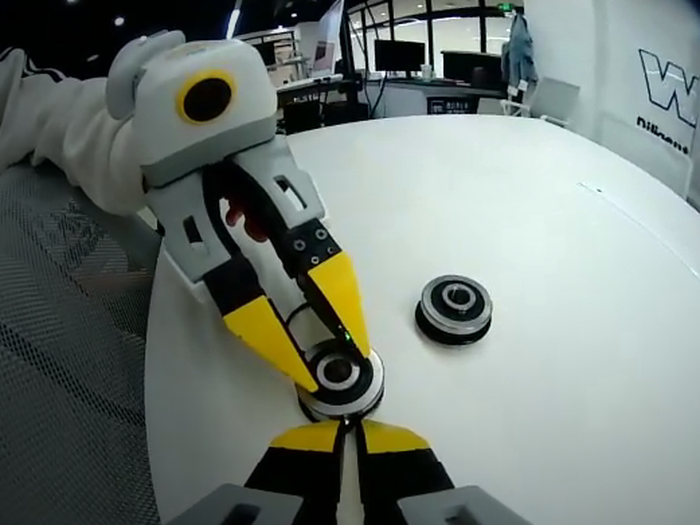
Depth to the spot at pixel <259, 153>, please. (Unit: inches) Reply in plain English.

It's 5.6 inches away.

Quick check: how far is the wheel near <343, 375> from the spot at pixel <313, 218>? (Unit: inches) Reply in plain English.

They're about 2.9 inches apart.

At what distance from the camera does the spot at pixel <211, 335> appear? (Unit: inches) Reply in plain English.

It's about 6.4 inches away.

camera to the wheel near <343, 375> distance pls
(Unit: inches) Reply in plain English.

Approximately 4.6 inches.

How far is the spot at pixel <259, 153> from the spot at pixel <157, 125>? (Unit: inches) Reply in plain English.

About 2.4 inches apart.

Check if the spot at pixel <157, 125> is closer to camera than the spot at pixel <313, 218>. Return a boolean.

true

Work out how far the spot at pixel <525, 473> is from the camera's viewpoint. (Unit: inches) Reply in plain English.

It's about 3.2 inches away.

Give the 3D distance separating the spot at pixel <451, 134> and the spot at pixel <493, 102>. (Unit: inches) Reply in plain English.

It comes to 77.1 inches.

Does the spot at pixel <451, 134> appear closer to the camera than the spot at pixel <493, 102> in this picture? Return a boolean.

true

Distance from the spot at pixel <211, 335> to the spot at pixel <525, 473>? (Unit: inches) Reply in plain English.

Straight line: 7.6 inches.

